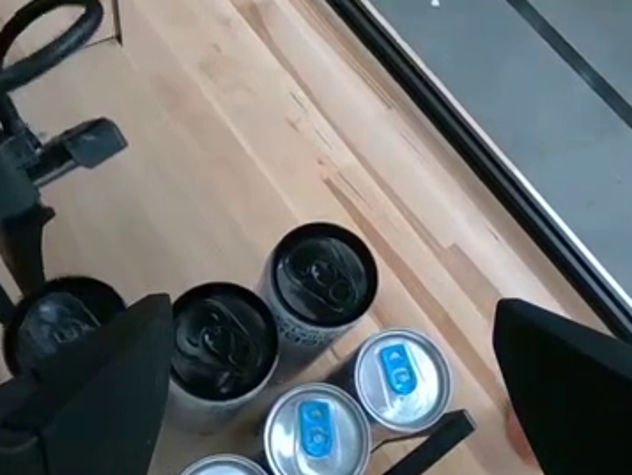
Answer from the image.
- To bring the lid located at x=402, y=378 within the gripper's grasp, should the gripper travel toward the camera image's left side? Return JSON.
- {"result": "no"}
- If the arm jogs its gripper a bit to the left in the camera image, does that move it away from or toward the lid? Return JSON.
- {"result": "away from"}
